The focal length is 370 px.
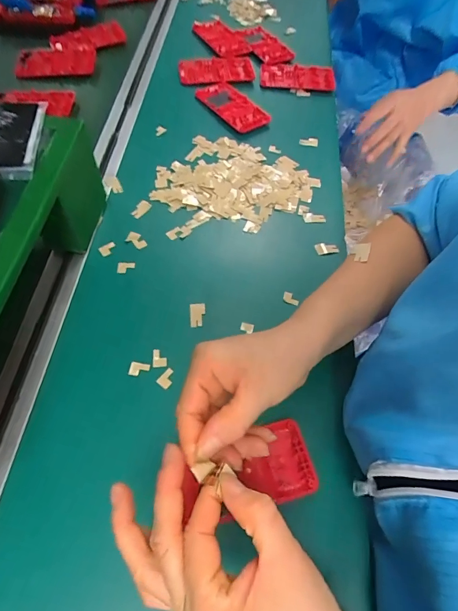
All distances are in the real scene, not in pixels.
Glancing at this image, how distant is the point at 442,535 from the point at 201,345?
0.173 meters

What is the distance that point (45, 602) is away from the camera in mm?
282

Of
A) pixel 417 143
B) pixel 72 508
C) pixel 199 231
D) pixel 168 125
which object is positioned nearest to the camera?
pixel 72 508

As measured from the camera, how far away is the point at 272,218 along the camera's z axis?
46.6 centimetres

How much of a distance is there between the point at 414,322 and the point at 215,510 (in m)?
0.183

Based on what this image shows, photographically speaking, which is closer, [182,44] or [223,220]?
[223,220]

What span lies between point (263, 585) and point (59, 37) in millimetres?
824

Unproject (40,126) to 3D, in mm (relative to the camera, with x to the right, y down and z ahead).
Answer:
(-184, -175, 361)

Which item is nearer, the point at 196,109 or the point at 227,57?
the point at 196,109

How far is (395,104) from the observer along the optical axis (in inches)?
23.29

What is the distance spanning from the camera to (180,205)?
18.35 inches

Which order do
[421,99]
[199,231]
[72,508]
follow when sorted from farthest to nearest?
[421,99] → [199,231] → [72,508]

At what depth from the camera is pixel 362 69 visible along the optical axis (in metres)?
0.800

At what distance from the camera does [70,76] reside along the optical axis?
59.5 centimetres

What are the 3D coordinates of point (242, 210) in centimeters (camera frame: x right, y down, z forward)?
(1.7, -12.0, 46.7)

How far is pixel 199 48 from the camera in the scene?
0.666 m

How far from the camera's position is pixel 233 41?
0.670 m

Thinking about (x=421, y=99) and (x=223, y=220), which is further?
(x=421, y=99)

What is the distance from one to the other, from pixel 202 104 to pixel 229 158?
0.432 feet

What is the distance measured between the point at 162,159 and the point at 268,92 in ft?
0.781

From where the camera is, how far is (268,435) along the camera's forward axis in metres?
0.242

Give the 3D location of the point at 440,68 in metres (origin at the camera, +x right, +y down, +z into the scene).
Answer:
(0.378, -0.423, 0.661)

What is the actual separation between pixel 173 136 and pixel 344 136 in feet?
1.530
